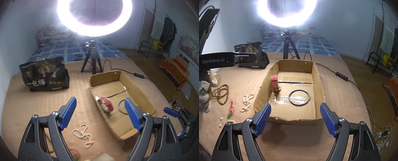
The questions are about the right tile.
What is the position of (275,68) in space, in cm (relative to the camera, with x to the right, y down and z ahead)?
(-9.8, -5.3, 33.1)

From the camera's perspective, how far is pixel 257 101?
0.18 m

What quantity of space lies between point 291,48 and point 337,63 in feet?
1.36

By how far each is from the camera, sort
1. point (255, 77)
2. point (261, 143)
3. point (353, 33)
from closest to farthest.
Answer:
point (261, 143) → point (255, 77) → point (353, 33)

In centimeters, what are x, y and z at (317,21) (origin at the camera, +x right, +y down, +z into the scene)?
(36.5, -112.1, 115.8)

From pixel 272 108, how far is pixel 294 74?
0.19m

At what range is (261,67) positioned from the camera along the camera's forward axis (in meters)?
0.39

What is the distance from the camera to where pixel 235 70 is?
1.282ft

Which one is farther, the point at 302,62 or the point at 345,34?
the point at 345,34

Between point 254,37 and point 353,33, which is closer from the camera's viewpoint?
point 254,37

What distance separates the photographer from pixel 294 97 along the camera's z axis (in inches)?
10.38

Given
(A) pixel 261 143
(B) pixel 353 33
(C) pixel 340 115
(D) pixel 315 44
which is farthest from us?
(B) pixel 353 33

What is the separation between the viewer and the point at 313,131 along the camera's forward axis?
18.3 centimetres

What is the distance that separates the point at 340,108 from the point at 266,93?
0.837ft

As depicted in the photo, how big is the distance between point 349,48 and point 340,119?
187.1cm

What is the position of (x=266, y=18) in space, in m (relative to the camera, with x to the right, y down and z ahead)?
(-0.144, -0.292, 0.266)

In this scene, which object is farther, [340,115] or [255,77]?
[255,77]

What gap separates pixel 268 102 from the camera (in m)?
0.24

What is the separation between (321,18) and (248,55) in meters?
1.58

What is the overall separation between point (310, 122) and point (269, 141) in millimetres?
121

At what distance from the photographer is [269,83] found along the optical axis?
0.870ft

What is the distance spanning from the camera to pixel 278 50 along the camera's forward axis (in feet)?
2.03

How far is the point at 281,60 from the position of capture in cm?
34.4
